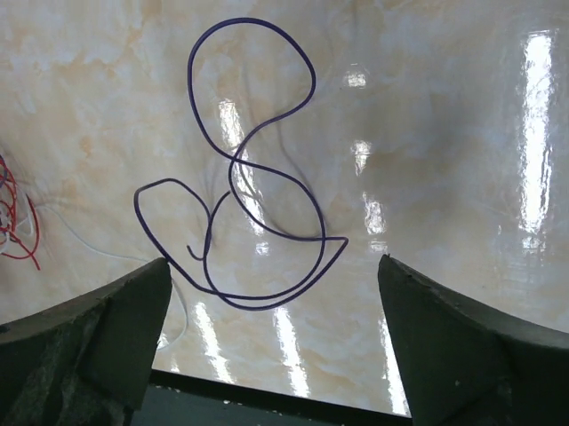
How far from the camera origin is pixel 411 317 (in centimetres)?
11.3

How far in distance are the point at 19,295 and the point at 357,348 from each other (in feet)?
1.19

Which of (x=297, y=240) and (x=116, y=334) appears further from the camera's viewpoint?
(x=297, y=240)

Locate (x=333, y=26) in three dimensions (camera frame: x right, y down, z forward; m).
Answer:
(0.022, -0.085, 0.155)

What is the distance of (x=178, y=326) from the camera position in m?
0.28

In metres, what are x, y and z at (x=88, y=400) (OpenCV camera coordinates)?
(-0.047, 0.045, 0.083)

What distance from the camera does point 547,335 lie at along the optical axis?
7.0 cm

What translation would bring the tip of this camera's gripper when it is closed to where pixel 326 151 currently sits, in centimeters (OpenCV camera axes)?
(2.5, -5.3, 3.0)

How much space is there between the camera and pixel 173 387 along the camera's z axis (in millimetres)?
321

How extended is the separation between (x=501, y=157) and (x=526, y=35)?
4.8 centimetres

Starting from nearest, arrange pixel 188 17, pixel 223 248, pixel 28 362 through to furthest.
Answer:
pixel 28 362 → pixel 188 17 → pixel 223 248

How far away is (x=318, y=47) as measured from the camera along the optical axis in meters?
0.16

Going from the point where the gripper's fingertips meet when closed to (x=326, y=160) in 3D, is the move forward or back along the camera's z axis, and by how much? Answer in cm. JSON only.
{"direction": "forward", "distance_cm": 3.2}

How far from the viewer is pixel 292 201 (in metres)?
0.20

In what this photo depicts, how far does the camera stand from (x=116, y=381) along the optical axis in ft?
0.32

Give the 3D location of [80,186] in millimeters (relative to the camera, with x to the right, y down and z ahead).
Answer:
(-155, -22, 262)

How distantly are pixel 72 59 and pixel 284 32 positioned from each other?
0.14 m

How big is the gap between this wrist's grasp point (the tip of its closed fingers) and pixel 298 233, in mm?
58

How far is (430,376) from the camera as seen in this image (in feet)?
0.33

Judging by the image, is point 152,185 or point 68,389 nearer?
point 68,389

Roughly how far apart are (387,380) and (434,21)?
0.669ft

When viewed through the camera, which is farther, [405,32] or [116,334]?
[405,32]

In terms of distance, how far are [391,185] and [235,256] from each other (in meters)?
0.11

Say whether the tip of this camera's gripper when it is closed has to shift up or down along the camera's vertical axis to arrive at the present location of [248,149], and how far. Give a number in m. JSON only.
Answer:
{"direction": "up", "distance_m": 0.057}

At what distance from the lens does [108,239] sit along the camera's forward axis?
0.27 metres

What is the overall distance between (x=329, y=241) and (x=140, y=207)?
5.43 inches

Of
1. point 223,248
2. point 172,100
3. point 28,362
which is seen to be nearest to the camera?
point 28,362
